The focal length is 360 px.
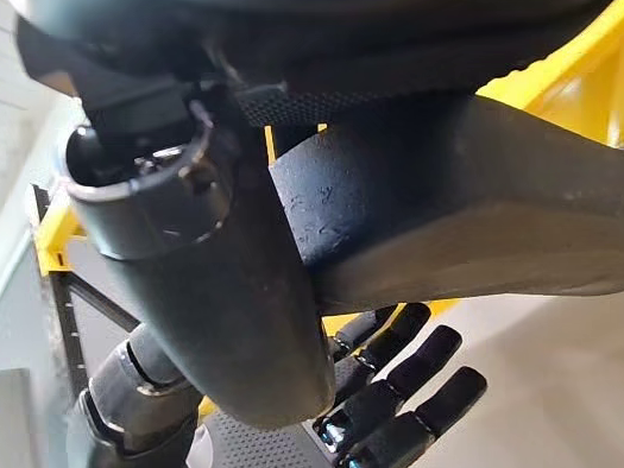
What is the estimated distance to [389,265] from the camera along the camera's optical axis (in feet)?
0.273

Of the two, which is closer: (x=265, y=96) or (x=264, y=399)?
(x=265, y=96)

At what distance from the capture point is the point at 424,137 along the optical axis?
0.079 metres

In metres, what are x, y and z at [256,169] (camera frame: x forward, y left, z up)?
(0.073, 0.011, 0.013)

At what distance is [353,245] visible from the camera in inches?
3.22

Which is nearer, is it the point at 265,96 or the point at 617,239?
the point at 265,96

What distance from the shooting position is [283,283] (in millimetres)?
80

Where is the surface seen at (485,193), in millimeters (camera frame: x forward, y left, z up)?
(77, -37, 9)

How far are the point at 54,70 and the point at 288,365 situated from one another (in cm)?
7.7

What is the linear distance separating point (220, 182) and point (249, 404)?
0.064 metres

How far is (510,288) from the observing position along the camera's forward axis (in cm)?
11.4

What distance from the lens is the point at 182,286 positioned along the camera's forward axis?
0.214 feet

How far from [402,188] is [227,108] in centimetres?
3.9

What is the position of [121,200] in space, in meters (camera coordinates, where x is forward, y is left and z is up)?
(0.054, 0.028, 0.005)

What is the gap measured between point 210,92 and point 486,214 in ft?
0.200

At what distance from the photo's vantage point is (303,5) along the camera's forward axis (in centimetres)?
5.0

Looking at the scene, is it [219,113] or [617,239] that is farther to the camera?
[617,239]

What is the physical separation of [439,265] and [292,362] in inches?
1.78

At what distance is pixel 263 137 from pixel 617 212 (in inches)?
4.06

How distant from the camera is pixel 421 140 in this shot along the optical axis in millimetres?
80

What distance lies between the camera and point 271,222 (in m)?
0.076
